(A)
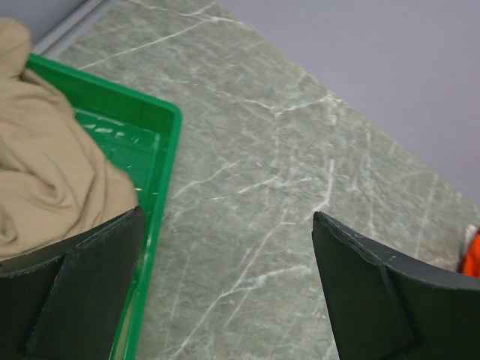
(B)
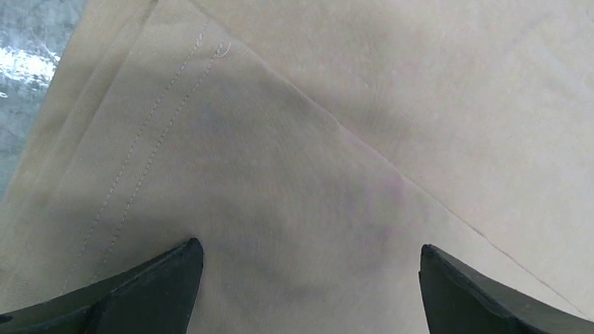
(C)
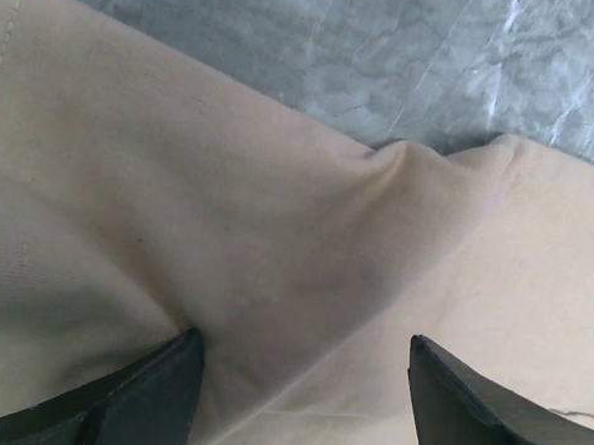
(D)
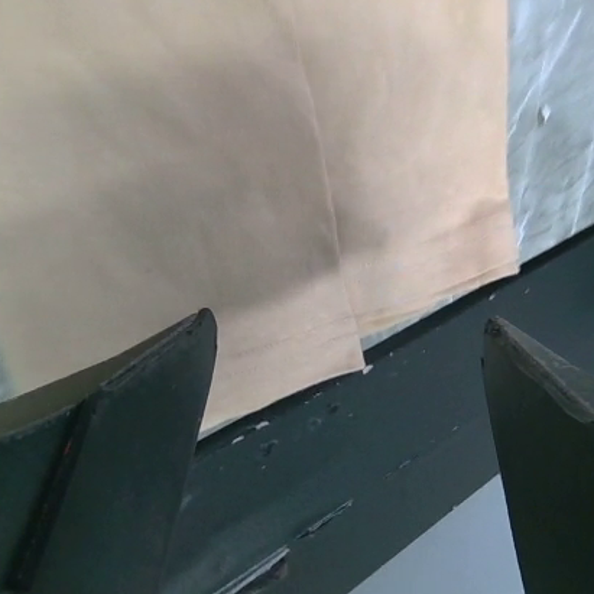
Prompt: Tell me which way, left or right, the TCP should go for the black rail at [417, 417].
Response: right

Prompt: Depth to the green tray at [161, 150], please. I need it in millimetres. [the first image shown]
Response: about 382 mm

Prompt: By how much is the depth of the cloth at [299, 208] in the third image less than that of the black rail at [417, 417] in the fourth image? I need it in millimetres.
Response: 129 mm

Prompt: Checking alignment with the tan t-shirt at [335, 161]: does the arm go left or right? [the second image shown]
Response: right

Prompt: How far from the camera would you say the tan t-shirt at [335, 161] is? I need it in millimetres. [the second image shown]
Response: about 170 mm

